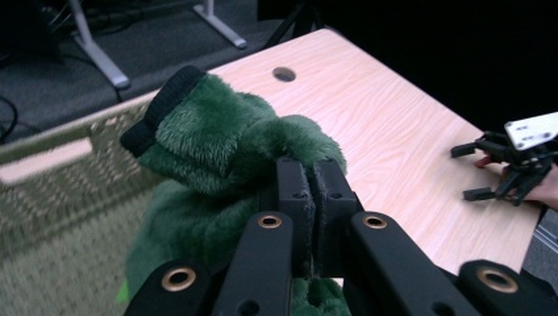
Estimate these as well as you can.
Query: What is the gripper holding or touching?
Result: It is holding a fuzzy green fabric item.
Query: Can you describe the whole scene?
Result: A dark gripper is closed on a fuzzy green fabric item with a dark band at one end, beside an olive-coloured basket. Behind it is a light wood-grain table with a round hole in its top, and another gripper-like device with a white part is at the right. Dark carpet and metal furniture legs can be seen in the background.
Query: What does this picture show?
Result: It shows a black gripper with a fuzzy green fabric item at its jaws, next to a basket and a light wooden table.
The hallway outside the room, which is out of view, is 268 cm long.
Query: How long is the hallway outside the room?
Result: The hallway is 268 cm long.
Query: Compute the depth of the point at (x=217, y=146) in camera coordinates. No need to be exact.
Result: 13 cm or so.
Query: I'd like to know the distance between the surface at (x=8, y=113) and the basket at (x=46, y=184). No need to be exact.
Result: approx 128 cm
Query: Which object lies further away from the lens, the surface at (x=408, y=58) or the surface at (x=101, y=295)?
Result: the surface at (x=408, y=58)
